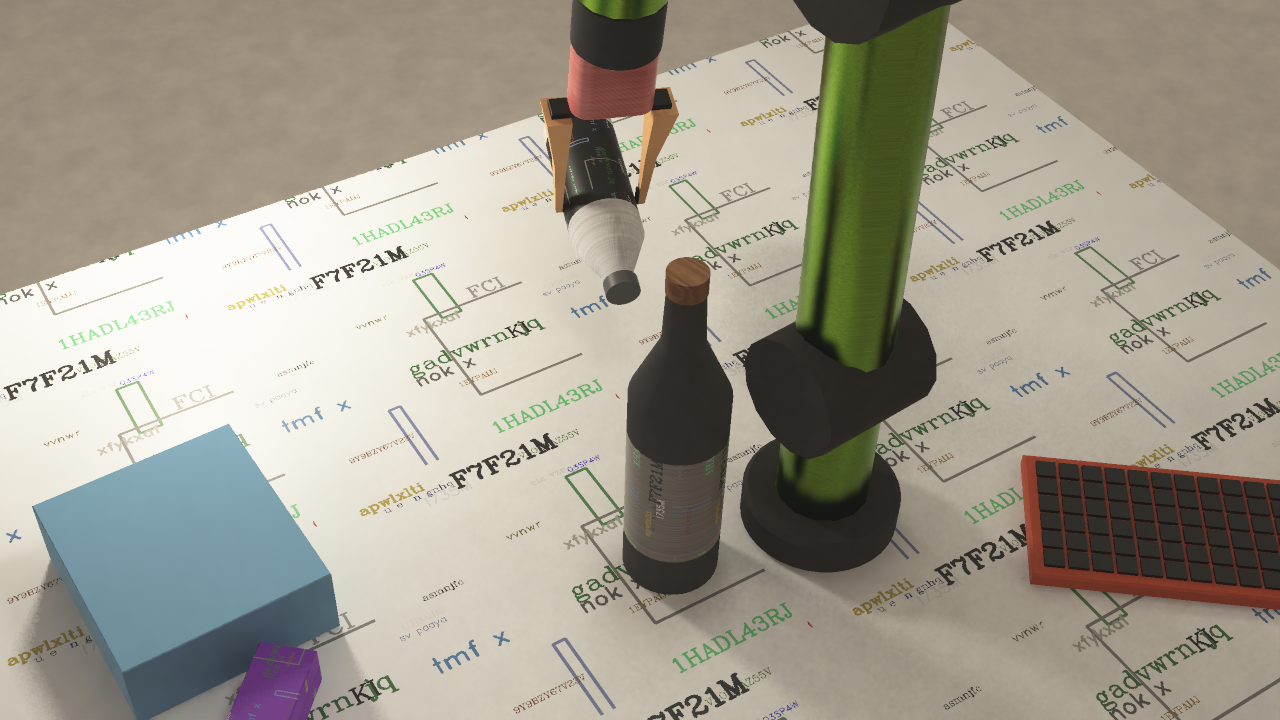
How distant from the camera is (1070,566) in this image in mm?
1282

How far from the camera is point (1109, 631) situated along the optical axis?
125.9 cm

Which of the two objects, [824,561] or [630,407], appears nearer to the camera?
[630,407]

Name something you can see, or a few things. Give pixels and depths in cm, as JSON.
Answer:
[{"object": "box", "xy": [186, 569], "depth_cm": 119.8}]

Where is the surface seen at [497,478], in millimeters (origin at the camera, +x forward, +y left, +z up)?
(1354, 118, -98)

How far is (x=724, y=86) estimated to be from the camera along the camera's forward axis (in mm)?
1768

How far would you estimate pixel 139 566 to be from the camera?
1.198 metres

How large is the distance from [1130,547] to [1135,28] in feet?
6.966

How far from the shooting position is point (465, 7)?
3169mm

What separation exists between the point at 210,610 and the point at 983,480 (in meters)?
0.633

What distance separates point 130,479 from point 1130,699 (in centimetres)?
77.6

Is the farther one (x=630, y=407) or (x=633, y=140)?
(x=633, y=140)

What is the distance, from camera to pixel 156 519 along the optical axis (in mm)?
1231

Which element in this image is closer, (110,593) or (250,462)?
(110,593)

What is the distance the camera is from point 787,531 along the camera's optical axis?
1276 mm

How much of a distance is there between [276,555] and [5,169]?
1818mm

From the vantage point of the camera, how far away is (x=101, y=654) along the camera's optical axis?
1.218 m

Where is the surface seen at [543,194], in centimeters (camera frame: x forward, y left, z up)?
(162.6, 9.6, 16.5)
